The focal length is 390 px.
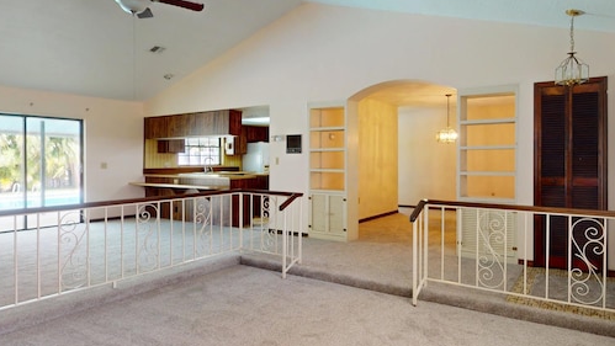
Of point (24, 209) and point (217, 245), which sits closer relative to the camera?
point (24, 209)

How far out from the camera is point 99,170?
8666mm

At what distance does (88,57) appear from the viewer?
6.83 meters

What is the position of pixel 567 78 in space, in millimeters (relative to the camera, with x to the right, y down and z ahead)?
(2922, -1064, 4133)

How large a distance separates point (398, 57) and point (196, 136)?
15.2 feet

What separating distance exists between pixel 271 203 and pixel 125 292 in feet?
10.1

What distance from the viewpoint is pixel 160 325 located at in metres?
3.45

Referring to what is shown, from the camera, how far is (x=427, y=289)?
12.5 ft

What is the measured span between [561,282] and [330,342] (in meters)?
2.58

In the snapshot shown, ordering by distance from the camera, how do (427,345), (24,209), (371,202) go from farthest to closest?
(371,202), (24,209), (427,345)

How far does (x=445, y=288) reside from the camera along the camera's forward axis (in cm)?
381

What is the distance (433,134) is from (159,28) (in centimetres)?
632

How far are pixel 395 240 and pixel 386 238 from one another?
0.22 metres

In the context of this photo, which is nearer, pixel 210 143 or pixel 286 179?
pixel 286 179

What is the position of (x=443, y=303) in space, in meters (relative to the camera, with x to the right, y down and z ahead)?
(1.30, 1.25, 3.68)

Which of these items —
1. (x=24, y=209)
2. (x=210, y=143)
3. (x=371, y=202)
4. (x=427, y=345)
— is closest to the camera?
(x=427, y=345)

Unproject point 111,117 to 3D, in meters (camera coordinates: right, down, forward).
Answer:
(-4.19, -1.20, 8.81)

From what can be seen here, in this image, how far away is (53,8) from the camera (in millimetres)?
5406

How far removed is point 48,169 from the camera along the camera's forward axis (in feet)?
26.2

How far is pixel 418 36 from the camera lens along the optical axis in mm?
5220

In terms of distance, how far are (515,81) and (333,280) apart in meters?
3.21

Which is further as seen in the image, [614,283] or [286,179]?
[286,179]

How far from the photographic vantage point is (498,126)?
8469 millimetres
